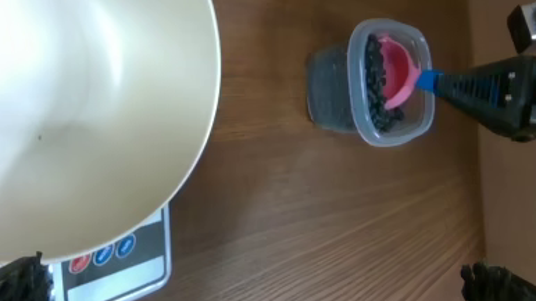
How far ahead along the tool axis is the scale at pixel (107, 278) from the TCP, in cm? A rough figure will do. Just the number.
13

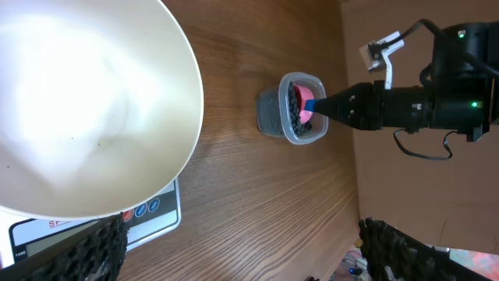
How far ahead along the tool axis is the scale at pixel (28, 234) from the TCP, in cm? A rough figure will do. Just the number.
7

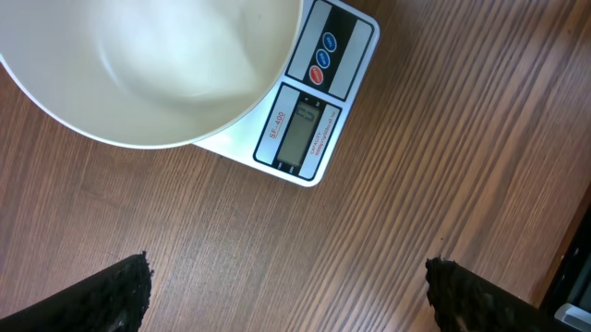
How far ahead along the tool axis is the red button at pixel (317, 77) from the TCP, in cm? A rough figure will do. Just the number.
18

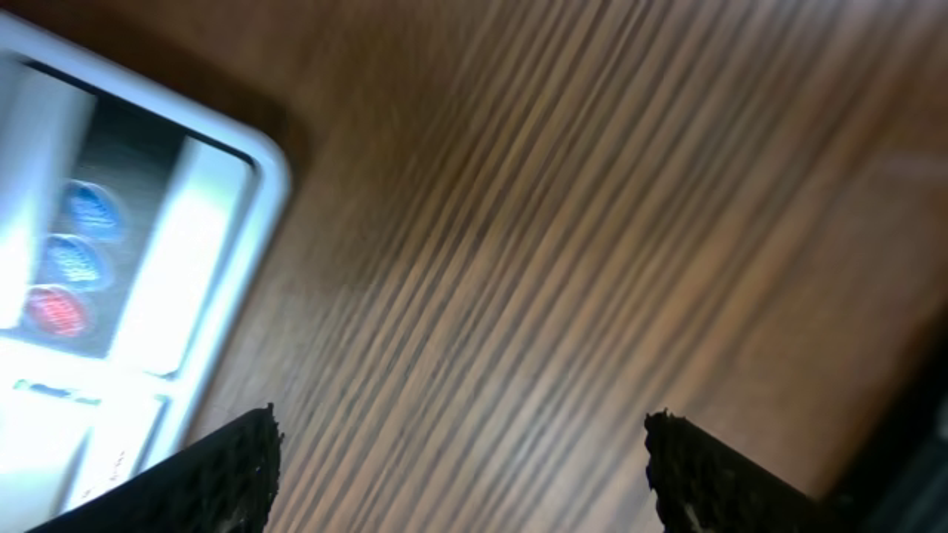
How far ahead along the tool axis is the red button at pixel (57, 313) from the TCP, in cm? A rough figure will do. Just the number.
3

